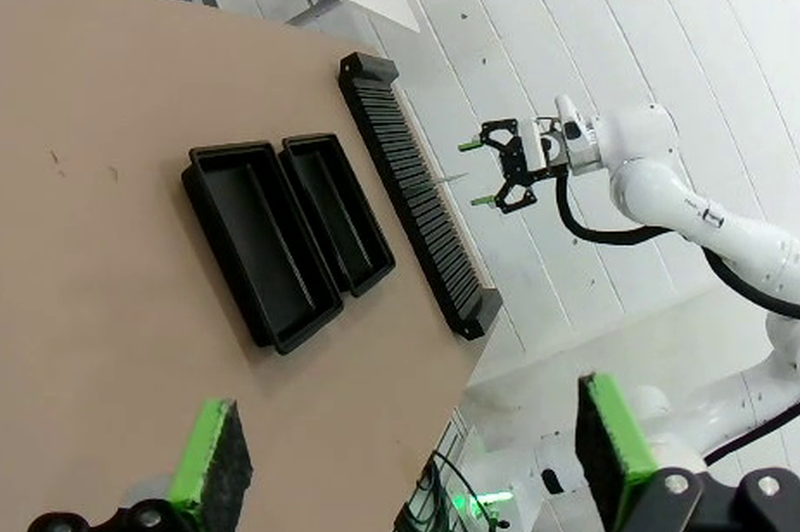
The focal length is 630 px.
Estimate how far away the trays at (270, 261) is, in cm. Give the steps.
True size ≈ 19.2 cm
Edge pixels: (219, 147), (306, 339)
Size in pixels = √((306 - 219)² + (339 - 147)²) = 211 px
Distance from the camera = focal length · true size / size in pixels = 630 · 19.2 / 211 = 57.3 cm
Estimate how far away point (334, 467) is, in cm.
54.1
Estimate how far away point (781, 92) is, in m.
1.815
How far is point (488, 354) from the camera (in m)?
2.209
